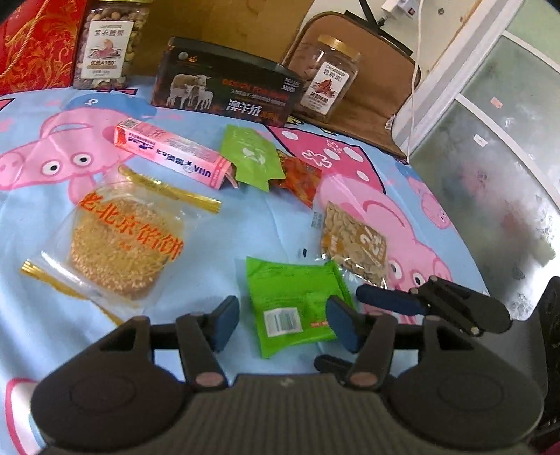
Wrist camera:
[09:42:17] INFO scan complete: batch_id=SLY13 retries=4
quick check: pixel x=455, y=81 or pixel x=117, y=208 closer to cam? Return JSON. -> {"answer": "pixel x=117, y=208"}
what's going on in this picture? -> a black robot gripper is reaching toward a small green packet on a colorful cartoon tablecloth, with other wrapped snacks, jars and a dark box with cows on it around.
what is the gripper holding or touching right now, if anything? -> a small green packet
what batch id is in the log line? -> SLY13
